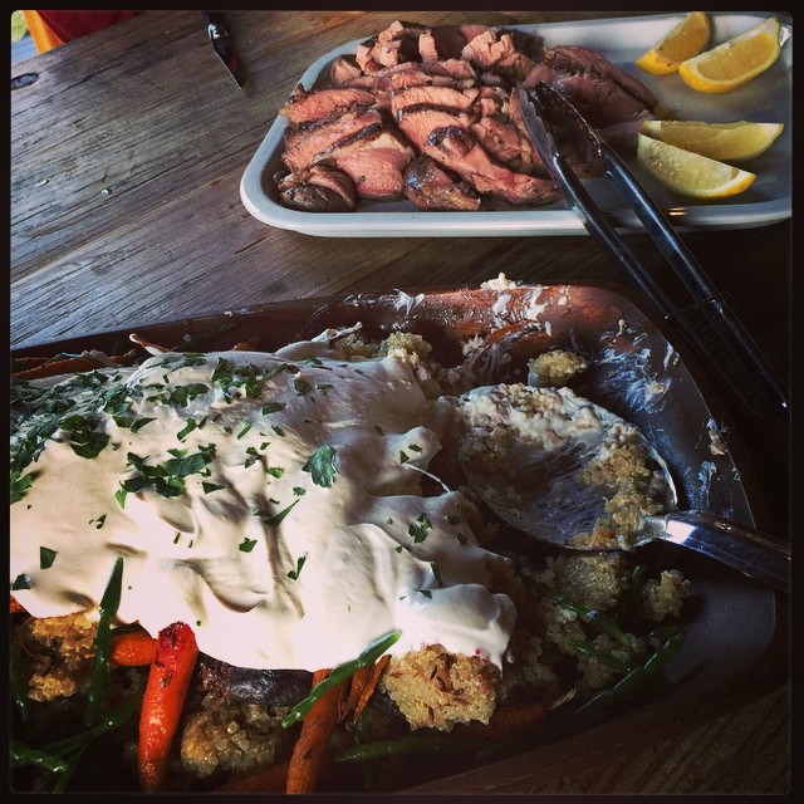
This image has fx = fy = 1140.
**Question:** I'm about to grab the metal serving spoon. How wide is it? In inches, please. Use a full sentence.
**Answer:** A gripper closing on the metal serving spoon needs an opening of about 2.5 inches.

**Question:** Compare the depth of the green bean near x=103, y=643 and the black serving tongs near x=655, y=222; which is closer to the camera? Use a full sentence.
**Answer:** Between the green bean near x=103, y=643 and the black serving tongs near x=655, y=222, the one that comes first in depth is the green bean.

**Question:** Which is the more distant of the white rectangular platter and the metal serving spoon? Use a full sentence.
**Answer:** Given the white rectangular platter and the metal serving spoon, the farther one from the lens is the white rectangular platter.

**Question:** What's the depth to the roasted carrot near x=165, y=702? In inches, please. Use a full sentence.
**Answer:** The z-distance from the camera to the roasted carrot near x=165, y=702 is 17.9 inches.

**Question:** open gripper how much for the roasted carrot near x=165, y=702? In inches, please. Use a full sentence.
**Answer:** The estimated width of the roasted carrot near x=165, y=702 is 0.7 inches.

